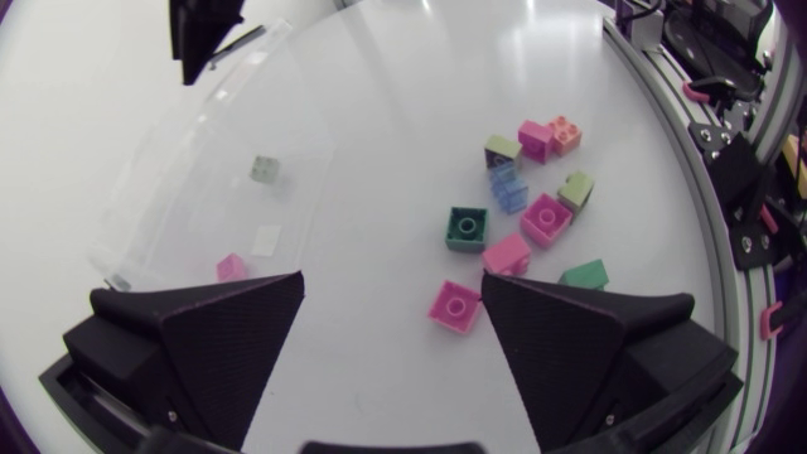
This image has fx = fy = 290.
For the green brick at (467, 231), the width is 3.3 cm.
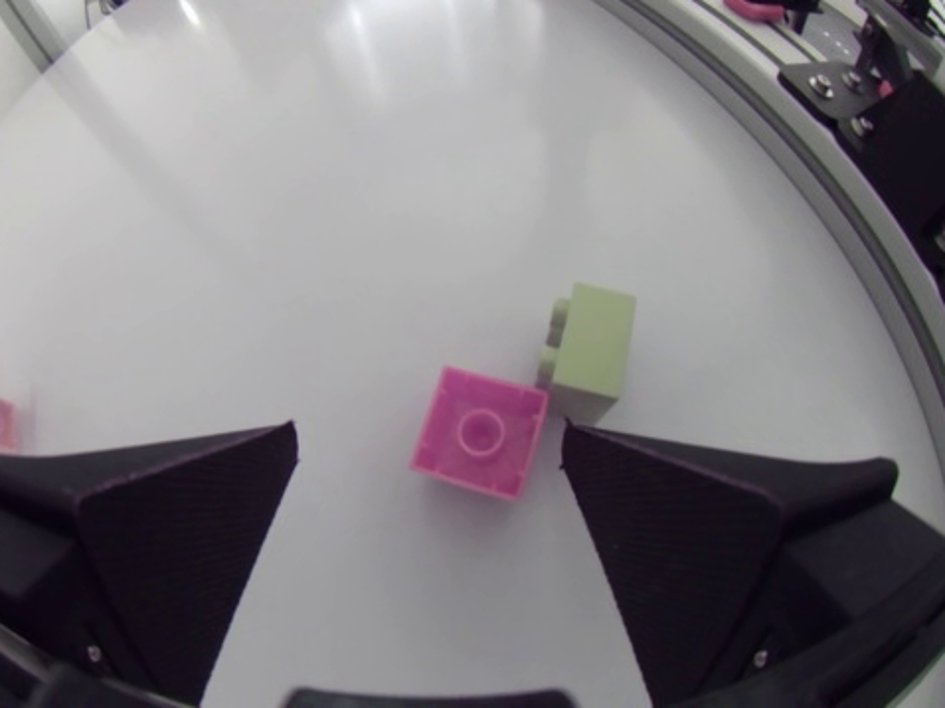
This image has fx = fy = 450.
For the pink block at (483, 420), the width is 3.0 cm.
